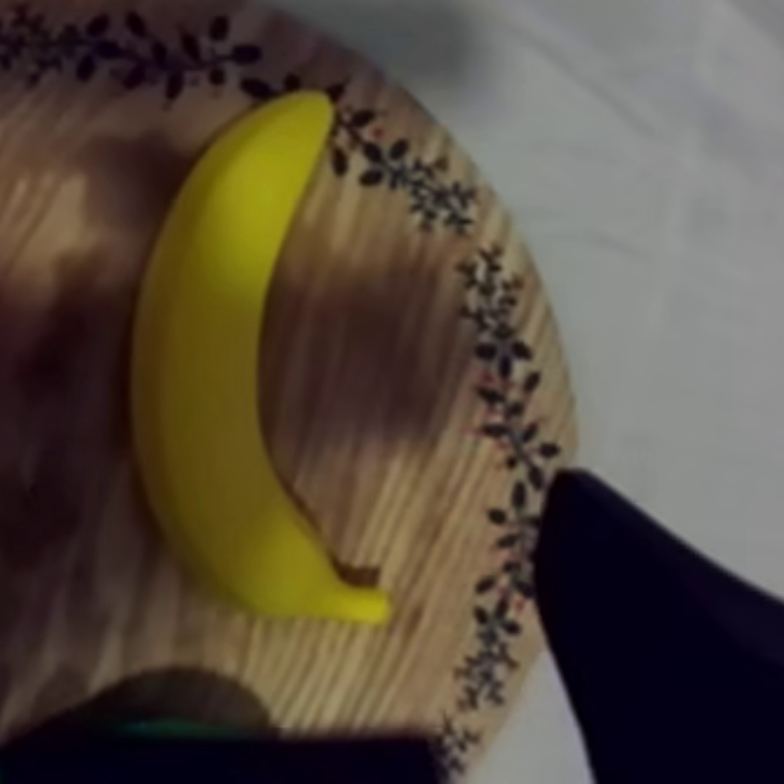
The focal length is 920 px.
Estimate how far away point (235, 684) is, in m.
0.257
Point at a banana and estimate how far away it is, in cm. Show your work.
Position in the image: (233, 524)
Edges: (217, 139), (271, 612)
Size in the image = √((271 − 217)² + (612 − 139)²) = 476 px
Physical size ≈ 12.2 cm
Distance = focal length × physical size / size in the image = 920 × 12.2 / 476 = 23.6 cm
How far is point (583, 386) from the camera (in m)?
0.281
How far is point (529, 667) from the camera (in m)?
0.274
